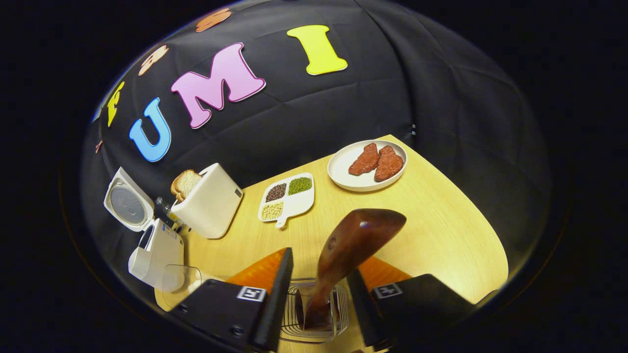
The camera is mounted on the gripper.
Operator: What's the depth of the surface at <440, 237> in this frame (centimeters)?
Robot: 17.1 centimeters
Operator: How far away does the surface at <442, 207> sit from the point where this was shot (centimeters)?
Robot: 20.8 centimeters
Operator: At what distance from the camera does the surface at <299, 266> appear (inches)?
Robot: 9.4 inches
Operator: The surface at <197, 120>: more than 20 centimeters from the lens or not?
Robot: Yes
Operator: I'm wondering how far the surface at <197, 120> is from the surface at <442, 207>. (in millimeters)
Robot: 803 millimeters
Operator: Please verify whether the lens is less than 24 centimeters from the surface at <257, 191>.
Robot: No
